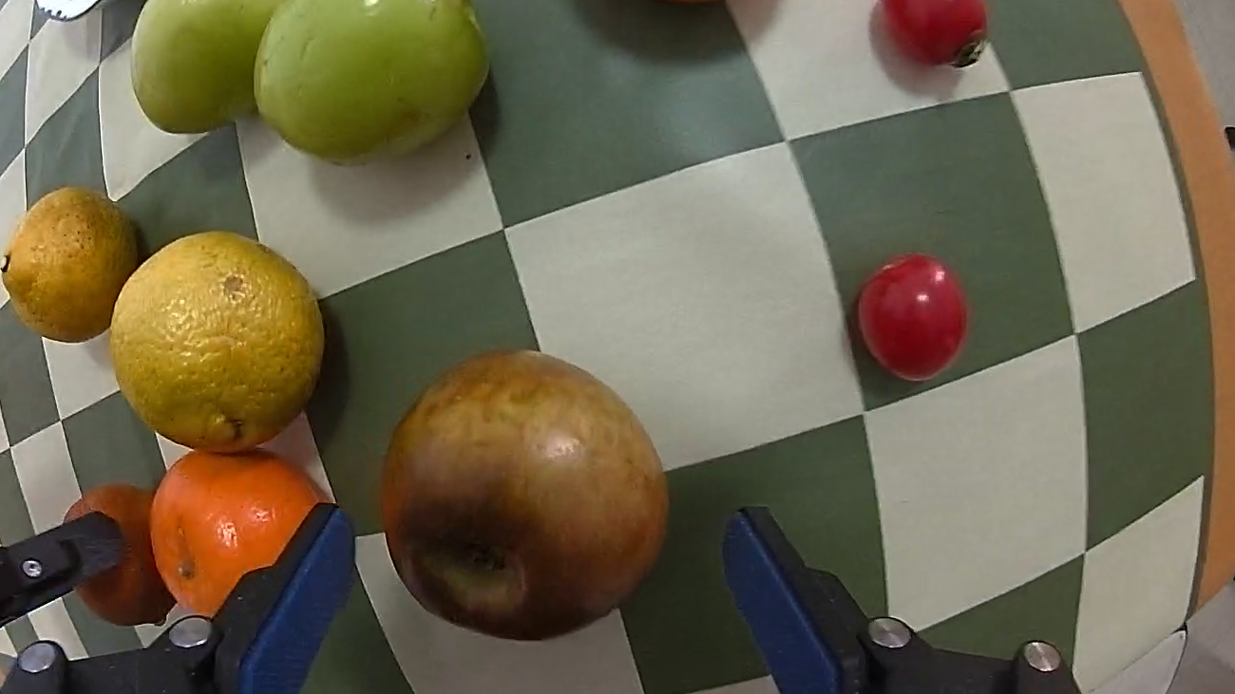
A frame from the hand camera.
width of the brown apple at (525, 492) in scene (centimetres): 5.8
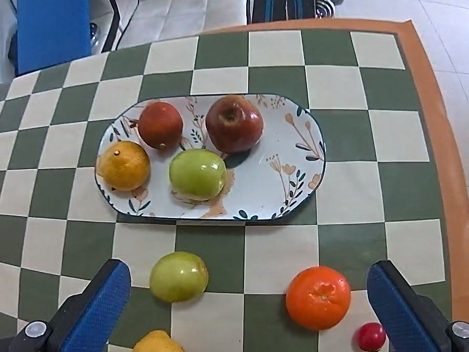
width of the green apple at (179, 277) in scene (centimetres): 5.9
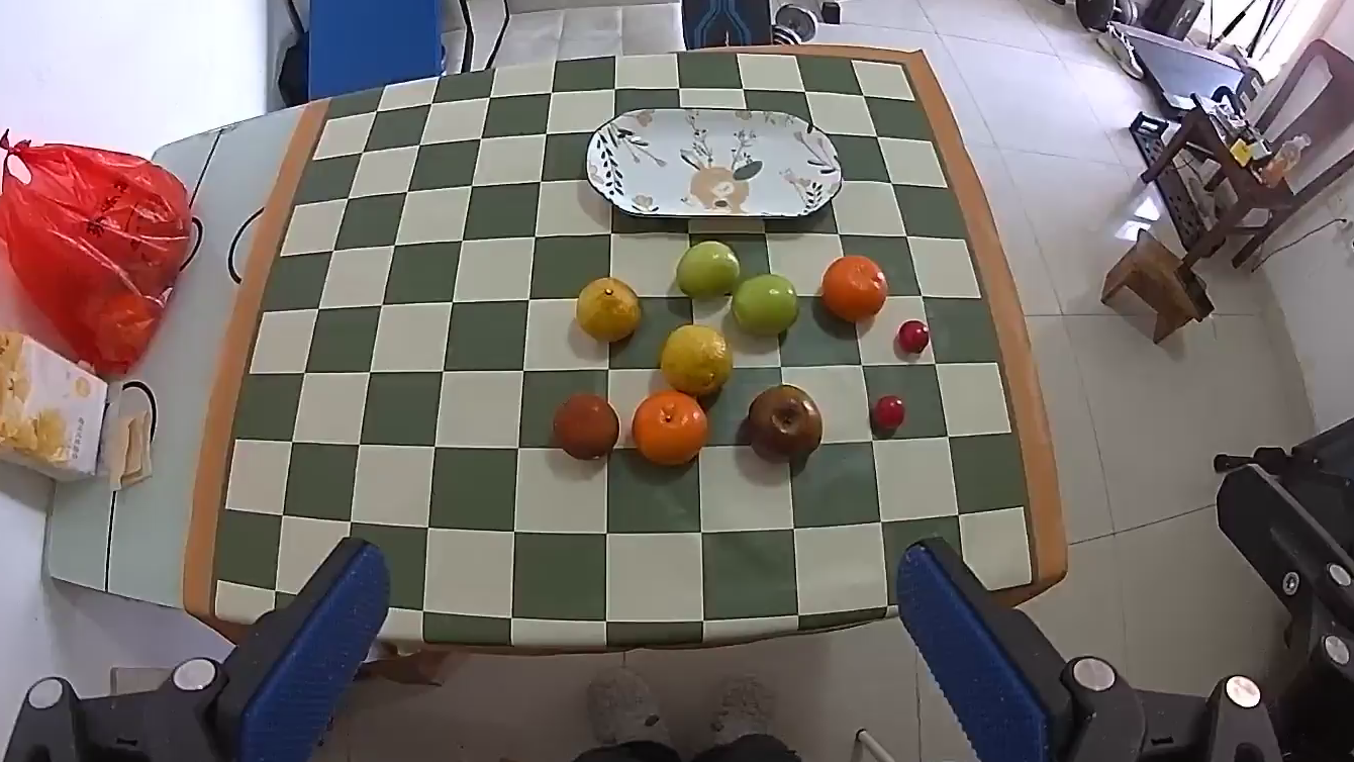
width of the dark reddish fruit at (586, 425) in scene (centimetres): 5.5
